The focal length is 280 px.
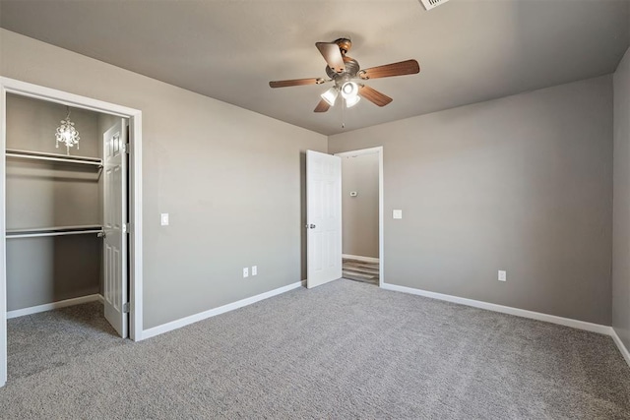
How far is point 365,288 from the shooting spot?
13.8ft

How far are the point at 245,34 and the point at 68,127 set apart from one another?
9.28ft

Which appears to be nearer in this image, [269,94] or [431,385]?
[431,385]

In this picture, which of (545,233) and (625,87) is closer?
(625,87)

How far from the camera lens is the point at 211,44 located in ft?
7.06

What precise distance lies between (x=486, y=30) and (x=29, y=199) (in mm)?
4945

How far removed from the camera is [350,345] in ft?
8.20

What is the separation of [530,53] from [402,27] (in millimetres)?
1200

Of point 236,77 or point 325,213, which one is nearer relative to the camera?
point 236,77

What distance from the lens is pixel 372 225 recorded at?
630 cm

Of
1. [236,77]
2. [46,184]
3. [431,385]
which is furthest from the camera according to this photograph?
[46,184]

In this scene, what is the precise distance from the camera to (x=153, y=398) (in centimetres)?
182

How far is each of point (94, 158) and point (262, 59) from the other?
2680 mm

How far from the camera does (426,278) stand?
384cm

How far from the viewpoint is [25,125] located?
10.8 ft

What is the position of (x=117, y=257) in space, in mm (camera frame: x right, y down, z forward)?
(-1967, 471, 2781)

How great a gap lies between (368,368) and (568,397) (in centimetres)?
128

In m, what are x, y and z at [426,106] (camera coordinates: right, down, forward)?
(1.41, -1.30, 3.52)

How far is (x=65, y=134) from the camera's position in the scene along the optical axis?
3.35m

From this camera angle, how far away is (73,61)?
2244mm

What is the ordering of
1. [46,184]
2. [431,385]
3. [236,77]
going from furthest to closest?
1. [46,184]
2. [236,77]
3. [431,385]

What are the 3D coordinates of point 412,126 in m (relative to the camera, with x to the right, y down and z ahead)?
(1.38, -1.18, 3.94)

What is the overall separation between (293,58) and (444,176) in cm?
246
